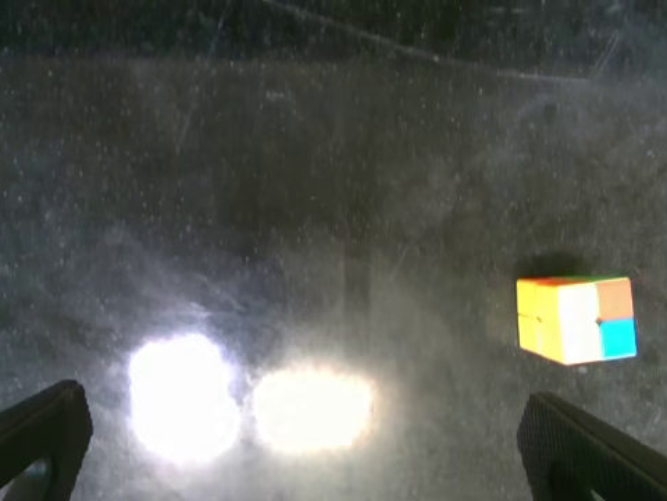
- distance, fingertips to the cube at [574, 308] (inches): 10.0
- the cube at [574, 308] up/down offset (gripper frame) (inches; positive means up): -3.7
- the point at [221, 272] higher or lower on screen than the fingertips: higher
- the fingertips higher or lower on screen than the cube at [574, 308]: lower
